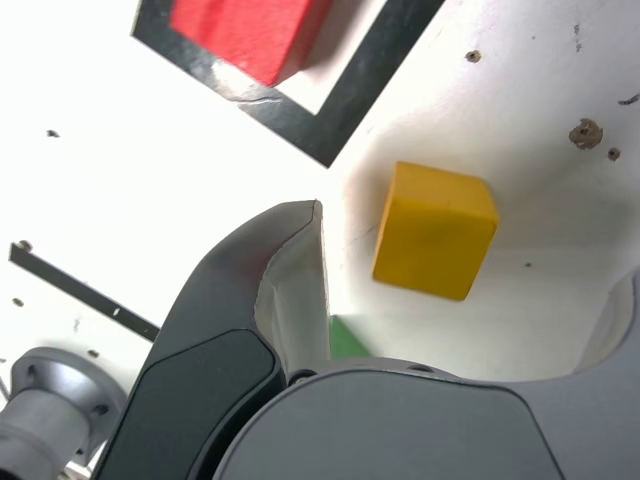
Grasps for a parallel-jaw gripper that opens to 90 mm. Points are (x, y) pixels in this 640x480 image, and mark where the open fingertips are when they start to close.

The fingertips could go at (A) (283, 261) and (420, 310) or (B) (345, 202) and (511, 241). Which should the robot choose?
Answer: B

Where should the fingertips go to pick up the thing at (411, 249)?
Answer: [[359, 202], [498, 233]]

